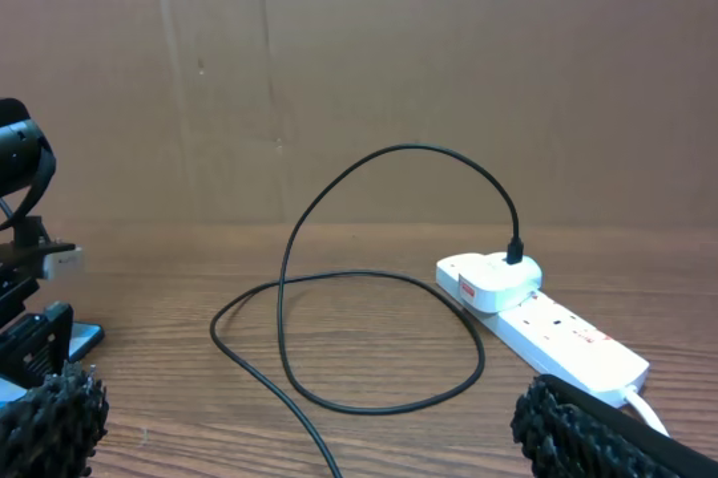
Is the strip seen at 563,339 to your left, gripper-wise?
no

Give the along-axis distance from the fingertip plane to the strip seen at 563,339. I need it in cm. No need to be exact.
21

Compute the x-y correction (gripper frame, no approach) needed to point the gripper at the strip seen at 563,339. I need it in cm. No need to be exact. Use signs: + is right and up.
19, -14

